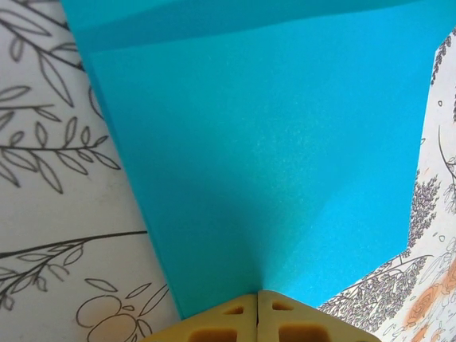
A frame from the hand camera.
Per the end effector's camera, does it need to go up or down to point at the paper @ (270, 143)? Up.
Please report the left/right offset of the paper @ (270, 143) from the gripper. 0.3 cm to the right.
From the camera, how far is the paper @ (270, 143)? 7.4 cm.
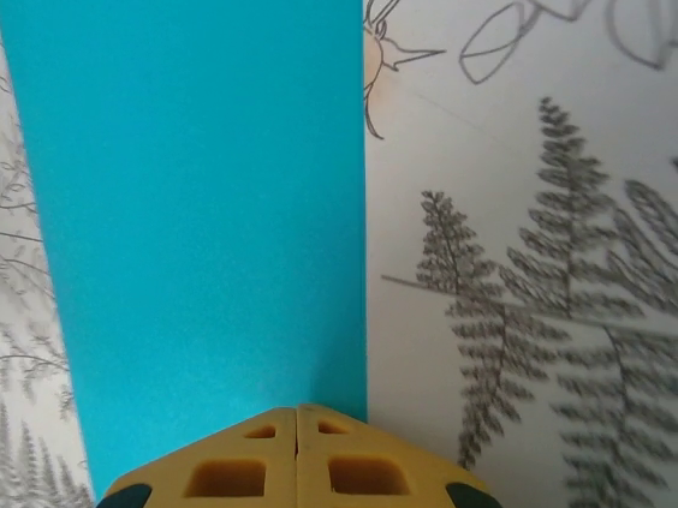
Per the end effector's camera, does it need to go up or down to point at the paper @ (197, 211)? Up.
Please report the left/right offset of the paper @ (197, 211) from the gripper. 2.1 cm to the left.
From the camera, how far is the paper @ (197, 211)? 10.0 cm.
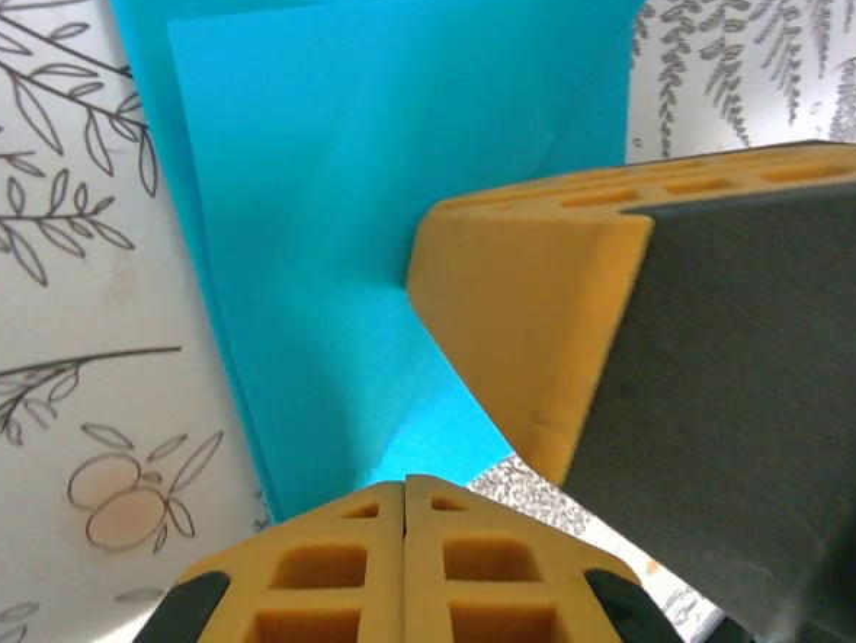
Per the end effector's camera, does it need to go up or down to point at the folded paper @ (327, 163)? Up.
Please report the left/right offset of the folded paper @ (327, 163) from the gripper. 1.1 cm to the left.
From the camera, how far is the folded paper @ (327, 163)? 7.9 cm.
